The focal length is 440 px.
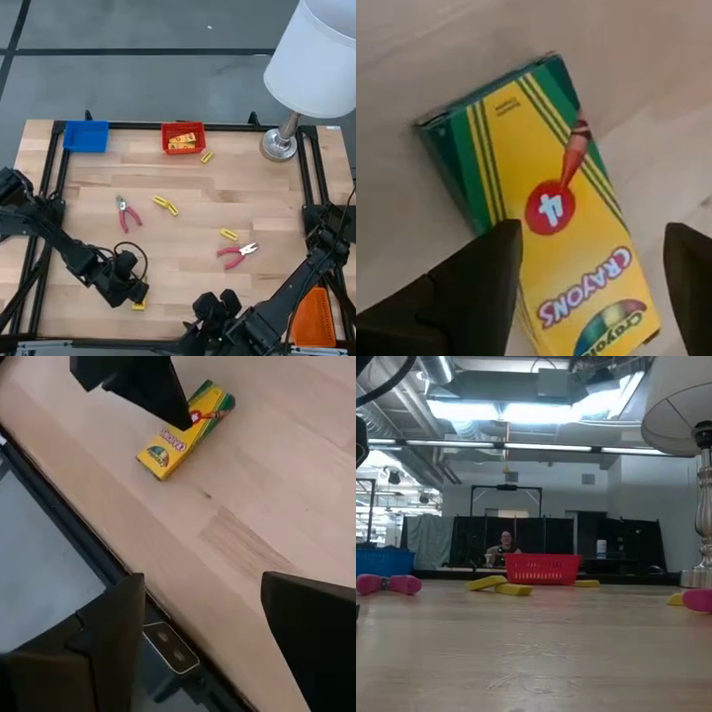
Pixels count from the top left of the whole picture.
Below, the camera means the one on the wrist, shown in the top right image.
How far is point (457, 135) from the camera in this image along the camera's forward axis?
10.3cm

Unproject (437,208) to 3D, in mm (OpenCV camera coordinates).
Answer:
(-24, 8, 113)

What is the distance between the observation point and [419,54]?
0.10m

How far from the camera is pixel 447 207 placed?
11.4cm

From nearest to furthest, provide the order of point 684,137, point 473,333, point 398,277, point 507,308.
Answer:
1. point 473,333
2. point 507,308
3. point 398,277
4. point 684,137

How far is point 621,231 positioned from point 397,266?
6.4 centimetres

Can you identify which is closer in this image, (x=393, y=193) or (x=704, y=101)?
(x=393, y=193)

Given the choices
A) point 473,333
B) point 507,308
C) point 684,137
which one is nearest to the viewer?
point 473,333

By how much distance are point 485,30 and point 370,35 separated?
0.03 m

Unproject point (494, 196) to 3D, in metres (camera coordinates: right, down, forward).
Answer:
(-0.010, 0.004, 0.110)

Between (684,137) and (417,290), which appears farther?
(684,137)

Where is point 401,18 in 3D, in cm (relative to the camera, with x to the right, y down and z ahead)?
(-3.0, -3.6, 9.8)

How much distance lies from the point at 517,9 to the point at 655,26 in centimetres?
4.9

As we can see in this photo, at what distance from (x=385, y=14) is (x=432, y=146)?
31mm

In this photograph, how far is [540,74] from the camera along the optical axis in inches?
4.32

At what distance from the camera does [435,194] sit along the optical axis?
0.11 meters

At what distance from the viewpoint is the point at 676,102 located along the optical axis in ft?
0.48

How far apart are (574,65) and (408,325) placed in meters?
0.09

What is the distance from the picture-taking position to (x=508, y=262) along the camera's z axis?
90 millimetres

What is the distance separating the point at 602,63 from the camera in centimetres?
12.8

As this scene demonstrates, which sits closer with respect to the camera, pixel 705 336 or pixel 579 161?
pixel 705 336

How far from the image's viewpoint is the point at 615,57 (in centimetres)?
12.9

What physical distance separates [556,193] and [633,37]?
0.05m
